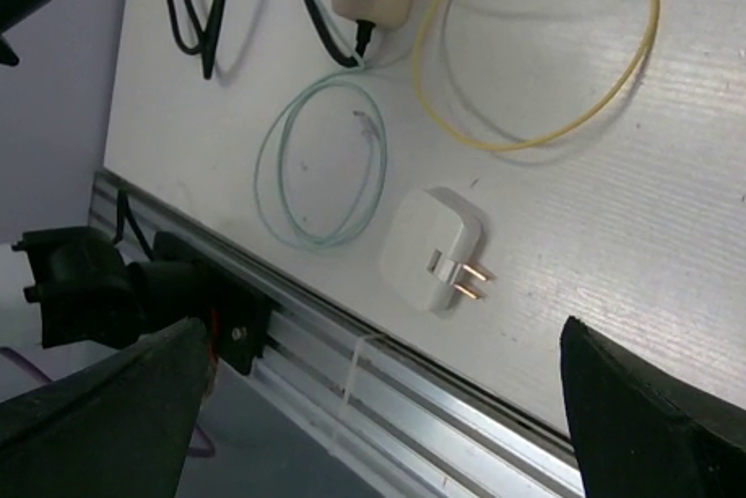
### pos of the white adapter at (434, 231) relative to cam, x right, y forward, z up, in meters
(0.018, 0.373, 0.015)

